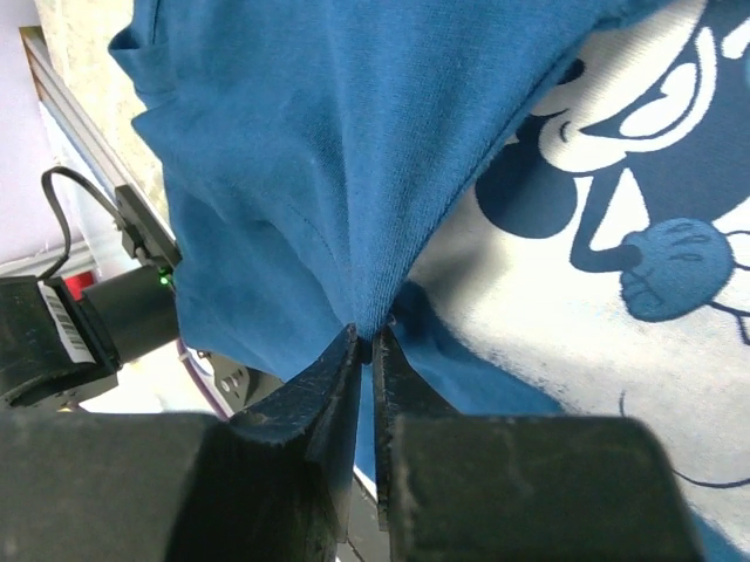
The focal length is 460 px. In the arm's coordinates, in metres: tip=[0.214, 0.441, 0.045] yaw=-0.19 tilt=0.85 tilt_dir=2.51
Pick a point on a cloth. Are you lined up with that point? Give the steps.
Cloth: at (319, 131)
Where the gripper would land if lowered vertically: (412, 309)
Error right in the image ≈ -0.036 m
Error up in the image ≈ 0.056 m
Image right, in the arm's axes = (cos(yaw), sin(yaw)) = (cos(-0.19), sin(-0.19)) = (0.982, -0.189)
Image up, in the arm's axes = (-sin(yaw), cos(yaw)) = (0.189, 0.982)
Move = error right × image right + error up × image up = -0.036 × (0.982, -0.189) + 0.056 × (0.189, 0.982) = (-0.025, 0.062) m
Target = tip + move = (0.214, 0.441) + (-0.025, 0.062) = (0.189, 0.503) m
Length of the move = √((-0.025)² + 0.062²) = 0.067 m
Lined up (within 0.02 m)? 0.067 ≥ 0.02, so no
